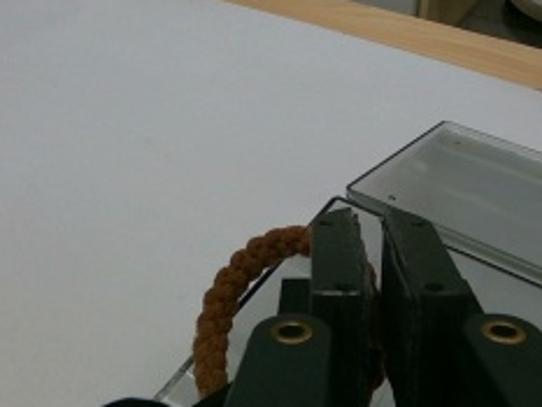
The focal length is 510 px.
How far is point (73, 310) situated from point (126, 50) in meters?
0.229

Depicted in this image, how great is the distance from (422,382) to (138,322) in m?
0.162

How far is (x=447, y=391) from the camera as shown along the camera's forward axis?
7.3 centimetres

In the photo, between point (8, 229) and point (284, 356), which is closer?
point (284, 356)

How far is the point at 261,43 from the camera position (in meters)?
0.380

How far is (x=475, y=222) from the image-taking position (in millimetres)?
235

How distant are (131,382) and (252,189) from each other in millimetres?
112

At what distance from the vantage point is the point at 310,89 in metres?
0.329

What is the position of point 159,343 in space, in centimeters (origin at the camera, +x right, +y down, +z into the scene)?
(-4.4, 5.6, 20.7)

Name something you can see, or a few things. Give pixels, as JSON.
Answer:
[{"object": "brown braided ring", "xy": [226, 289]}]

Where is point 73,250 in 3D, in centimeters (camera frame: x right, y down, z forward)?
(-9.2, 2.2, 24.7)

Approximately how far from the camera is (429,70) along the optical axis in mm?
335

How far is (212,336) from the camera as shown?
4.18 inches

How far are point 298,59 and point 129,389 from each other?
24.8 cm

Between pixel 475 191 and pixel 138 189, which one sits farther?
pixel 138 189

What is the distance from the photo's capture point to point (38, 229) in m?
0.260

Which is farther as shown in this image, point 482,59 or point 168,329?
point 482,59

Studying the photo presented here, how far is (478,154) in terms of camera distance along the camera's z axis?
26.8cm
